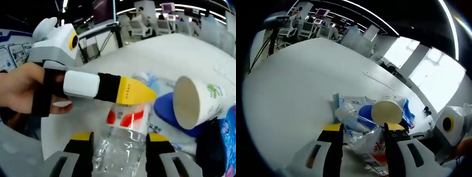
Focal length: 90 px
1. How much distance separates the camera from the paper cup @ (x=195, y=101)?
About 0.074 metres from the camera.
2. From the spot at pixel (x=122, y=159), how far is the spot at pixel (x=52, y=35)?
My estimate is 0.174 metres.
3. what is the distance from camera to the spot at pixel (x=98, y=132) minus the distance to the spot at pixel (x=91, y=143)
By about 0.066 metres.
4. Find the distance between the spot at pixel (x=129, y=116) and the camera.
Approximately 0.100 metres.
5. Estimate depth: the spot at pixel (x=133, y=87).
Roughly 0.094 metres.
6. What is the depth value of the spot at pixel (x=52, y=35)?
Depth: 0.084 metres.
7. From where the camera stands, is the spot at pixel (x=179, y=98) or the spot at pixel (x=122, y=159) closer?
It looks like the spot at pixel (x=122, y=159) is nearer.
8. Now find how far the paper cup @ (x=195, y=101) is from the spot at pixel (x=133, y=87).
The distance is about 0.076 metres.
